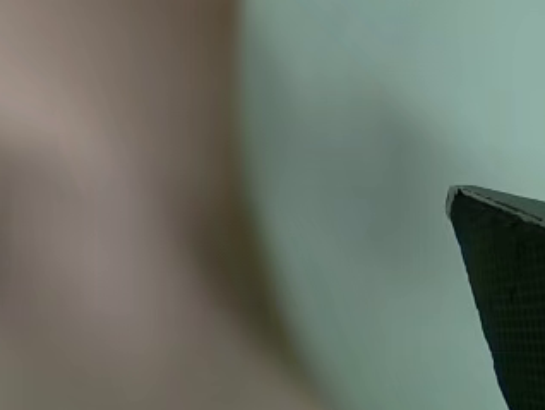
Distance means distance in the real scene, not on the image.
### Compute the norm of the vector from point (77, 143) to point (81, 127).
0.3 cm

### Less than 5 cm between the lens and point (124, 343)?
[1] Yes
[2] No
[2]

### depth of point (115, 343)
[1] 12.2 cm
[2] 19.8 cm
[1]

